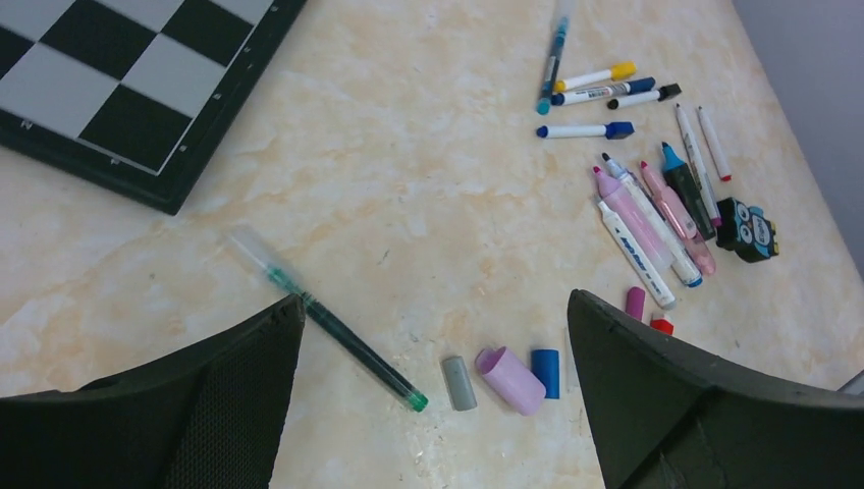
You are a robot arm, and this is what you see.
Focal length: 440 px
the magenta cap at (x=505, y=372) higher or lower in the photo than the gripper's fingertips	lower
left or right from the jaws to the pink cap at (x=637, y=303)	right
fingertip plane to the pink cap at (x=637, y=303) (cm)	10.4
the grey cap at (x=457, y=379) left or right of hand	right
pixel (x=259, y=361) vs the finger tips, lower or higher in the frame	lower
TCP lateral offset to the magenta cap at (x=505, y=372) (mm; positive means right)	+40
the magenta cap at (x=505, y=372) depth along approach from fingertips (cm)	3.0
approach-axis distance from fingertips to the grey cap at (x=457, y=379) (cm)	2.6
